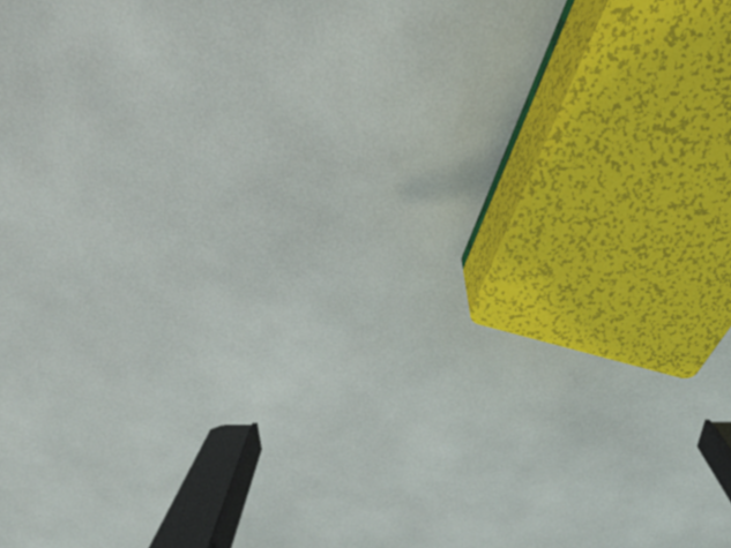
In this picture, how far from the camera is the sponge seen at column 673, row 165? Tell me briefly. About 11.8 centimeters.
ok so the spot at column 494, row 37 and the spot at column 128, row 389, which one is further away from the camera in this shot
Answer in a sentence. The spot at column 128, row 389 is further away.
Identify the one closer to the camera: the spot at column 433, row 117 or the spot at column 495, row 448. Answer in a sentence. The spot at column 433, row 117 is closer to the camera.
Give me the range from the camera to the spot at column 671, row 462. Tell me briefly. Around 20.6 centimeters.
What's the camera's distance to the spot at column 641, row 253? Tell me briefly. Looks like 12.8 centimeters.
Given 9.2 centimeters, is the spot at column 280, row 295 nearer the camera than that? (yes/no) no
